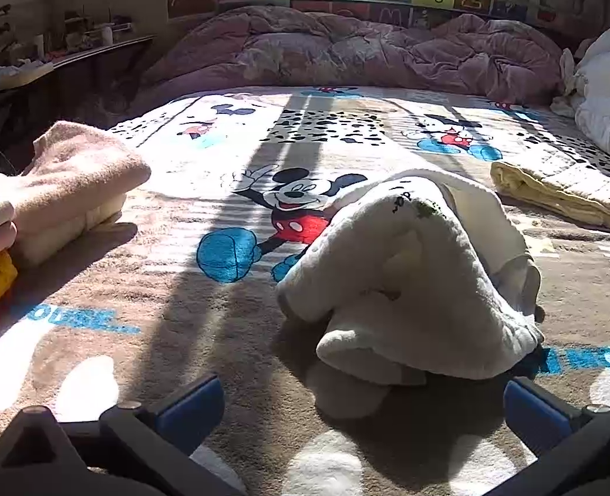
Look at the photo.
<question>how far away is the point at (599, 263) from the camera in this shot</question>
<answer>484 mm</answer>
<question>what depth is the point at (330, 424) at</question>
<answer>308 mm</answer>
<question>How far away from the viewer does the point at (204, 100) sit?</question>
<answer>1261 mm</answer>
